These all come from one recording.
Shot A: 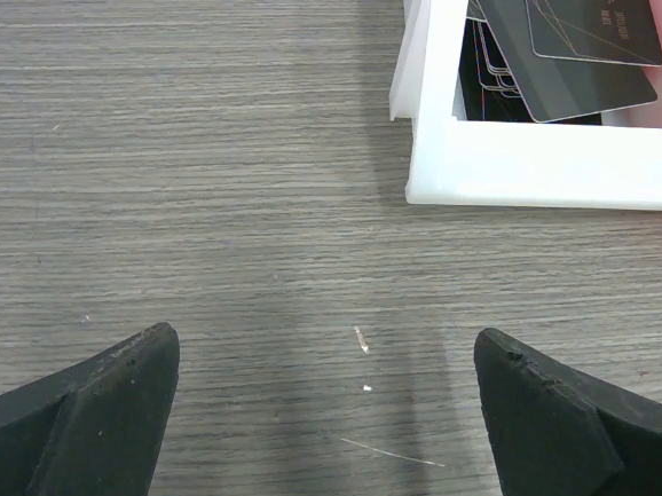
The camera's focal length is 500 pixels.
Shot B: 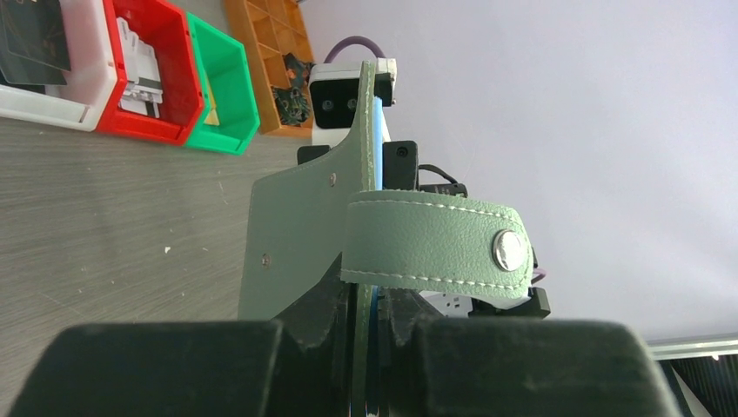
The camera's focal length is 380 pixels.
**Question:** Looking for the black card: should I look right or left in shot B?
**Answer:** left

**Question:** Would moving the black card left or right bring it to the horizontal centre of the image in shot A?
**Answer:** left

